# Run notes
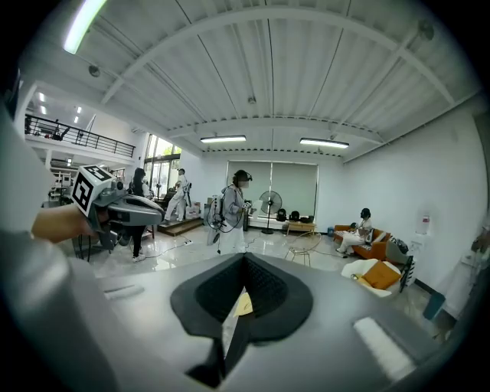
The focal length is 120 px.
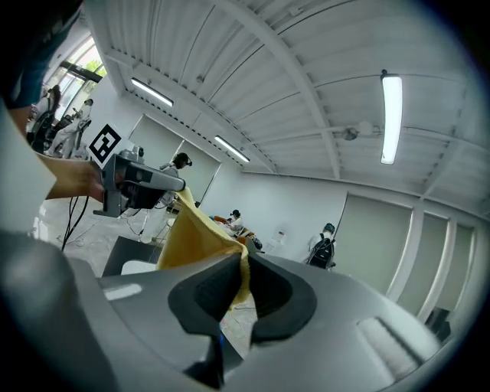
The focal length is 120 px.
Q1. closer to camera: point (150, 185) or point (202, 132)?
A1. point (150, 185)

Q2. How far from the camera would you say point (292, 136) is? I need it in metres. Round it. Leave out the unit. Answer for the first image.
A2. 2.9

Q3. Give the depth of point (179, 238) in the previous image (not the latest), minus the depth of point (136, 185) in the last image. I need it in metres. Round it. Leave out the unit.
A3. 2.6

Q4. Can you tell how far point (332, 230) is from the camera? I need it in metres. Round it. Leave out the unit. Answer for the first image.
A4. 3.7

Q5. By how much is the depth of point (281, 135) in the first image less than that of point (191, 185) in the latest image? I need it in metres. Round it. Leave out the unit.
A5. 1.5

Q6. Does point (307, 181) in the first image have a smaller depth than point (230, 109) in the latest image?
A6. Nope

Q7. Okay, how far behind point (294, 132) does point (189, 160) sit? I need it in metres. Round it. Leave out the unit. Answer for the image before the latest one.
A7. 2.3

